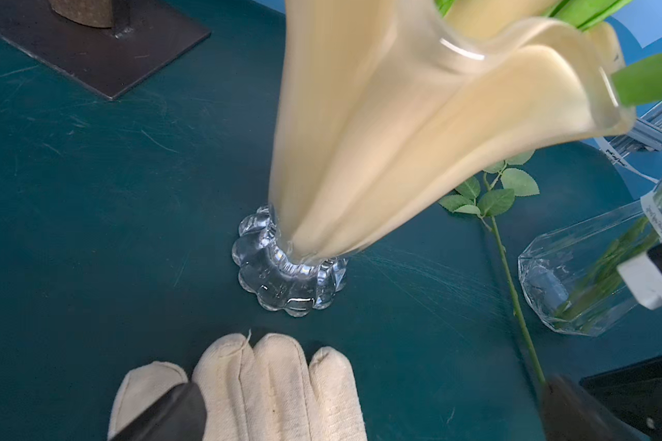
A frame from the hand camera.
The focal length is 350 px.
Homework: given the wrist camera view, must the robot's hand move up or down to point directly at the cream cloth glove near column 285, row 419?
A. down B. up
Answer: A. down
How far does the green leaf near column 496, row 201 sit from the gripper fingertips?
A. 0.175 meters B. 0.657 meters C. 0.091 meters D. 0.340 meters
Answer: D. 0.340 meters
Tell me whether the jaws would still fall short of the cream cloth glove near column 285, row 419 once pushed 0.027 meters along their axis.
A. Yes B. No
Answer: A. Yes
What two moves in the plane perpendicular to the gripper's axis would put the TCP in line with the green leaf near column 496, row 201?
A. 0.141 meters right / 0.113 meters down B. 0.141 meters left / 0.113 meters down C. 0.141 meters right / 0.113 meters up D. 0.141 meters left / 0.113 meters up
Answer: A. 0.141 meters right / 0.113 meters down
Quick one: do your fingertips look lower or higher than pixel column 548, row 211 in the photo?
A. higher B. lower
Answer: B. lower
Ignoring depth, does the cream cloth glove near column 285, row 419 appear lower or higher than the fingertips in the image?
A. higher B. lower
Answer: B. lower
